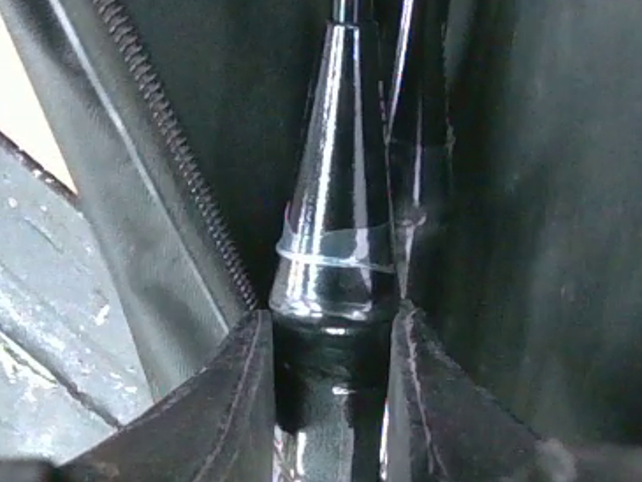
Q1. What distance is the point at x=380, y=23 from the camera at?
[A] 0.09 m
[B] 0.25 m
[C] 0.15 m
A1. [C]

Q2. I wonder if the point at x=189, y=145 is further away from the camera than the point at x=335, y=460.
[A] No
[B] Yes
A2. [B]

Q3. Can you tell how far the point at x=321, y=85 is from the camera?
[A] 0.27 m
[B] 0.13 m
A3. [B]

